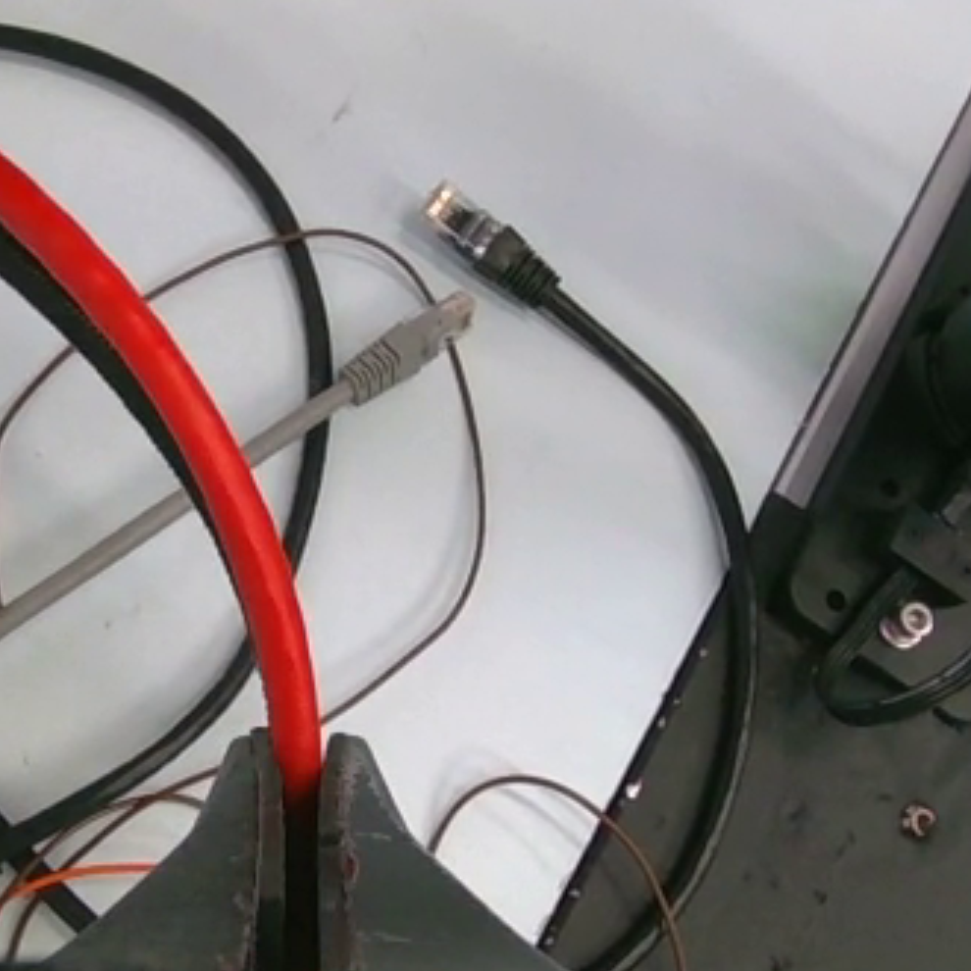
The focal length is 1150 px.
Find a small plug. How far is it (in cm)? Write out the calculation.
Position in the image: (481, 239)
Endpoints: (435, 191), (543, 299)
Size in pixels = √((543 - 435)² + (299 - 191)²) = 153 px
Real size ≈ 4.2 cm
Distance from the camera = focal length × real size / size in pixels = 1150 × 4.2 / 153 = 31.6 cm
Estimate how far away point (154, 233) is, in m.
0.310
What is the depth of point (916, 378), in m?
0.331
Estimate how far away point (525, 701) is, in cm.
30.5
